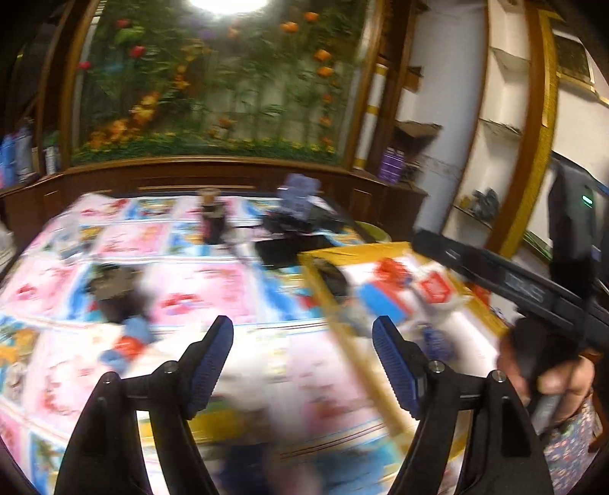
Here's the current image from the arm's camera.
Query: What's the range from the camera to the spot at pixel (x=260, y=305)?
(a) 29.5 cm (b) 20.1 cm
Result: a
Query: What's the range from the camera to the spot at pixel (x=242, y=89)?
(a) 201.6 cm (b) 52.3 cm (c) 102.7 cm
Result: c
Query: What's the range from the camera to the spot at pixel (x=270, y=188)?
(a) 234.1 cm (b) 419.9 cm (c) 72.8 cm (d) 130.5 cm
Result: d
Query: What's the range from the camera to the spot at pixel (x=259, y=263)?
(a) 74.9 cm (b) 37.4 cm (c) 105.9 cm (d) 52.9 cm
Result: b
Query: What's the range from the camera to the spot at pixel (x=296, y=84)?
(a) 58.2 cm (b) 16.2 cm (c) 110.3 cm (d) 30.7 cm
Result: c
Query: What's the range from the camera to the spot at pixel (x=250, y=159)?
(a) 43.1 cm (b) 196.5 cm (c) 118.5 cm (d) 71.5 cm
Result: c
